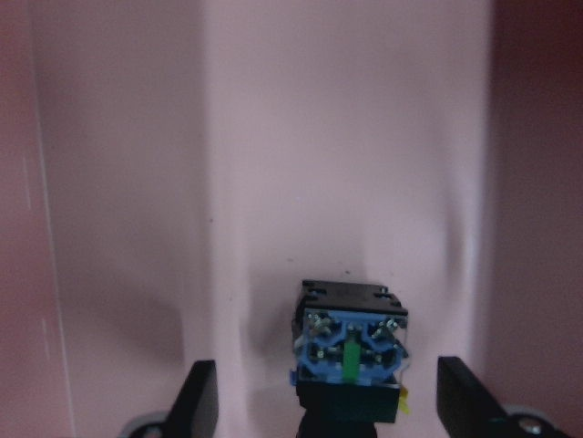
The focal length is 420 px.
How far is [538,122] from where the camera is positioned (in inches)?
5.97

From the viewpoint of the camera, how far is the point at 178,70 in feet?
0.48

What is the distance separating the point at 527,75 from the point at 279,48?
88 millimetres

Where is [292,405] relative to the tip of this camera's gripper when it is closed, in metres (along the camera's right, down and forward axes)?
(-0.012, 0.016, 0.007)

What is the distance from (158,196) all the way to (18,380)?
76 millimetres

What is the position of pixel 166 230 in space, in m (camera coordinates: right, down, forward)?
(-0.046, 0.004, 0.154)

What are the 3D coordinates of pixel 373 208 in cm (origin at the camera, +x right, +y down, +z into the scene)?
(3.0, -0.4, 15.6)

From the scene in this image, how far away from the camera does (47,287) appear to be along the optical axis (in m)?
0.15

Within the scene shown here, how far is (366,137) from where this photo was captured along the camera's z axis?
151 mm

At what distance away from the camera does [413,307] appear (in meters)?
0.16

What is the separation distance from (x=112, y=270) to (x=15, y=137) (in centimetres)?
5.5

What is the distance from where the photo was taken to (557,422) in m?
0.17

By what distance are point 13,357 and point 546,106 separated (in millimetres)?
201

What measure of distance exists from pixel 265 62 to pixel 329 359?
10.2 cm

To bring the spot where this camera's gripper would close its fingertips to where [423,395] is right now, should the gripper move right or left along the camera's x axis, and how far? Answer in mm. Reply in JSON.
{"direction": "right", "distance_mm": 40}

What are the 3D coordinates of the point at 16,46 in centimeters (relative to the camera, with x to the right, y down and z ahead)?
(-9.1, -5.7, 13.9)

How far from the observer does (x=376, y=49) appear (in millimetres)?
146

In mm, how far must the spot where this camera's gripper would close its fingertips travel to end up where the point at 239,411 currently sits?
39

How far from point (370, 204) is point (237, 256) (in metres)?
0.05

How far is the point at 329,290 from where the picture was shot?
148 millimetres

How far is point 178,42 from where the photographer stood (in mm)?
144
